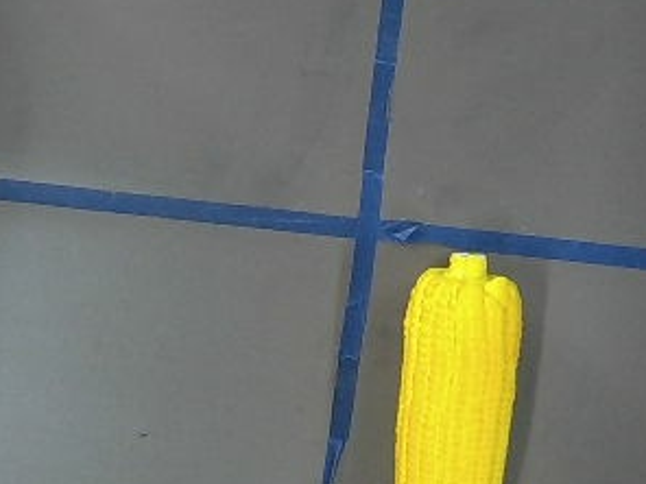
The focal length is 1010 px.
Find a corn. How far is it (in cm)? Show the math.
Pixel: (465, 310)
Edges: (395, 451), (506, 459)
Apparent size = sqrt((506 - 395)**2 + (459 - 451)**2) = 111 px
Physical size ~ 4.8 cm
Depth = focal length * physical size / apparent size = 1010 * 4.8 / 111 = 43.7 cm
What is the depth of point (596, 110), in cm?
46.0
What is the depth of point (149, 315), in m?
0.469
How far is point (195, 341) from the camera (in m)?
0.471
